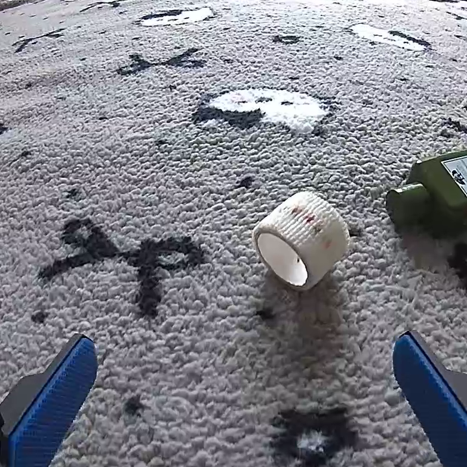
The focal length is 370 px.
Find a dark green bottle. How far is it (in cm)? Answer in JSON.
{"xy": [461, 189], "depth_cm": 16.6}
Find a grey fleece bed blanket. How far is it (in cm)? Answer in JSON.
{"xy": [69, 156], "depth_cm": 21.5}
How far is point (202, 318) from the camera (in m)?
0.146
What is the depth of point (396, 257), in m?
0.167
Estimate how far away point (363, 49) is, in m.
0.328
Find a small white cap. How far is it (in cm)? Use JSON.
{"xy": [301, 237], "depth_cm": 13.6}
